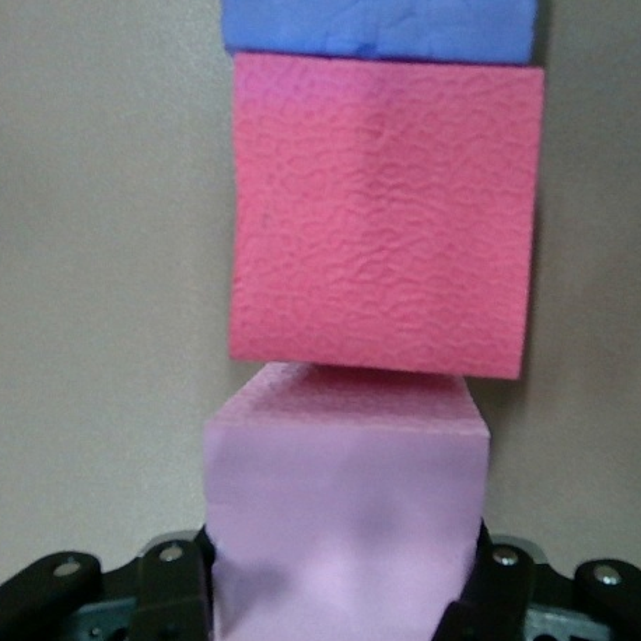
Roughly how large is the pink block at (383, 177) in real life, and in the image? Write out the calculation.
Real size ≈ 5.9 cm
Opposite edges: (374, 366), (389, 63)
Size in pixels = √((389 − 374)² + (366 − 63)²) = 303 px
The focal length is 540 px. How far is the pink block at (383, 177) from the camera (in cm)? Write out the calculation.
Depth = focal length × real size ÷ size in pixels = 540 × 5.9 ÷ 303 = 10.5 cm
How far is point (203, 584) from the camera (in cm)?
10.1
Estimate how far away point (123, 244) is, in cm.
16.4
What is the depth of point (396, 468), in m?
0.11
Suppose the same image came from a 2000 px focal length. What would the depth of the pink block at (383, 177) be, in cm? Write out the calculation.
Depth = focal length × real size ÷ size in pixels = 2000 × 5.9 ÷ 303 = 38.9 cm
